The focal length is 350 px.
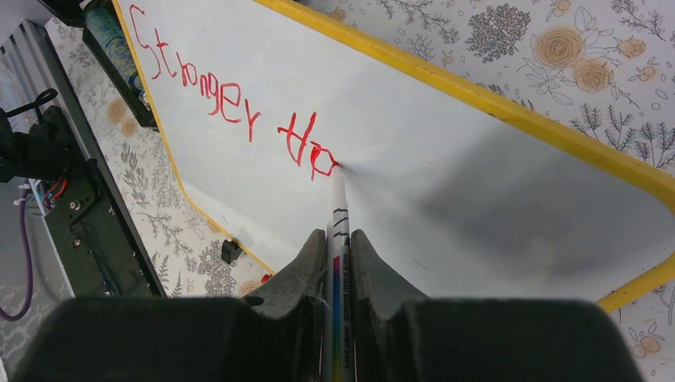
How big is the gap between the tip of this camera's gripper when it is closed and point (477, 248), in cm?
6.6

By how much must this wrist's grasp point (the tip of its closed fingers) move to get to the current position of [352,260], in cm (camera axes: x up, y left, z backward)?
(-0.4, -0.5, 3.5)

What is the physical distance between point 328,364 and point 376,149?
10.0 centimetres

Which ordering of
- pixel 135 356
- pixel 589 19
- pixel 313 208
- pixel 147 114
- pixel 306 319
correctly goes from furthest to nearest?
pixel 147 114, pixel 589 19, pixel 313 208, pixel 306 319, pixel 135 356

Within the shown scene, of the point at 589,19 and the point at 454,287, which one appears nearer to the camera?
the point at 454,287

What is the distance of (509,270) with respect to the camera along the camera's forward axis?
0.155m

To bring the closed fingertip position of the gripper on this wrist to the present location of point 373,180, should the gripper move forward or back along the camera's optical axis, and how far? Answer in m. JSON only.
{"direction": "forward", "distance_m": 0.030}

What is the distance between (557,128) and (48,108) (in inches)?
28.13

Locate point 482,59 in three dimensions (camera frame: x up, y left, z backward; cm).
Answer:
(13.8, -14.4, -34.7)

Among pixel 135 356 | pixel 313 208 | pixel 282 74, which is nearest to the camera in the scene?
pixel 135 356

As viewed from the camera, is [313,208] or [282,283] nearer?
[282,283]

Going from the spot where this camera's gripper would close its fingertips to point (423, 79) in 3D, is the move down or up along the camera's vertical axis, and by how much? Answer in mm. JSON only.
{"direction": "up", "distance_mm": 61}

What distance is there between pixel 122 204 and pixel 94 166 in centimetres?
7.9

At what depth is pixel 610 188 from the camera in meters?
0.109

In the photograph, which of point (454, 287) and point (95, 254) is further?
point (95, 254)

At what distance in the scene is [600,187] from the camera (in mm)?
111

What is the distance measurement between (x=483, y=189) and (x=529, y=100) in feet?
0.795

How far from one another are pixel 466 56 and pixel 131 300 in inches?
15.14

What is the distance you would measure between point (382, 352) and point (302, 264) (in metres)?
0.054

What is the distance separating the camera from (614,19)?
31.4cm

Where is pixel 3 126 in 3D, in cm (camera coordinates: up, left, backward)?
(8.6, 42.5, -43.0)

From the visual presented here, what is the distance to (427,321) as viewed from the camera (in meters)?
0.032

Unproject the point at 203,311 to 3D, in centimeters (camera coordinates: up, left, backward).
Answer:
(-1.1, 1.3, -3.3)

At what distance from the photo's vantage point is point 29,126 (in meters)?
0.574

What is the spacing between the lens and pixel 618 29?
311mm

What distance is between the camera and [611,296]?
0.130 metres

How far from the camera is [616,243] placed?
118mm
